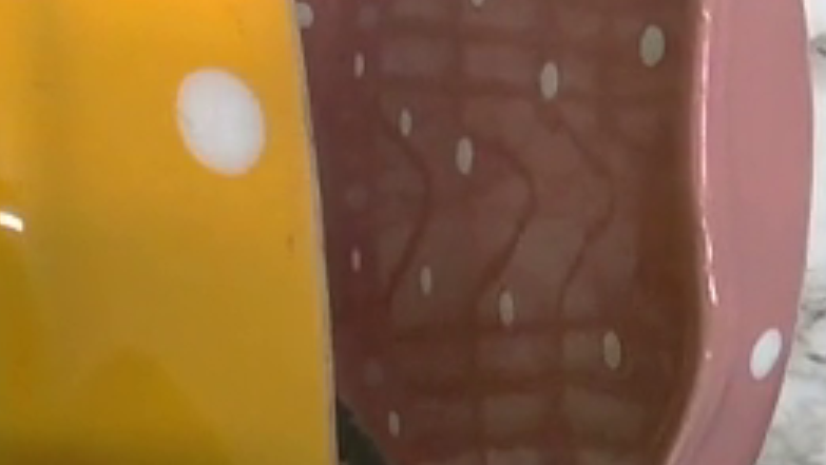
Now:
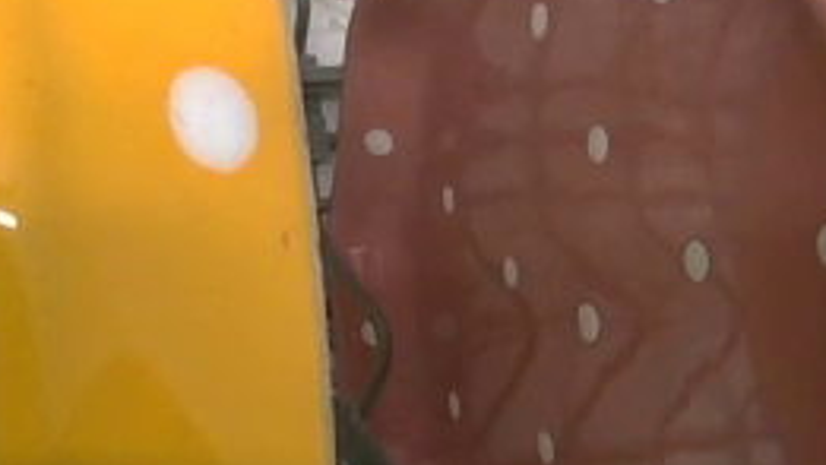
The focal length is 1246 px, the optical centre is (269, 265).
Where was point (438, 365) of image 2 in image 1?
[343, 224]
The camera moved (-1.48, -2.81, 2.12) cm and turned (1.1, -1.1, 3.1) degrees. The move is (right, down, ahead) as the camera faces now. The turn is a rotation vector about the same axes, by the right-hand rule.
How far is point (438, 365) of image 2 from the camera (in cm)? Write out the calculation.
In image 1: (343, 224)
Lens distortion: small
Without the rotation = (343, 224) rotated by (-1.1, 1.1, -3.1) degrees = (365, 243)
Parallax in y = 243 - 365 = -122 px
Pixels from centre = 243 - 265 = -22 px
Depth = (focal length · move down - pixels from centre · move ahead) / parallax = (1246 · (-2.81) - (-22) · 2.12) / (-122) = (-3501.26 - (-46.64)) / (-122) = -3454.62 / (-122) = 28.3 cm
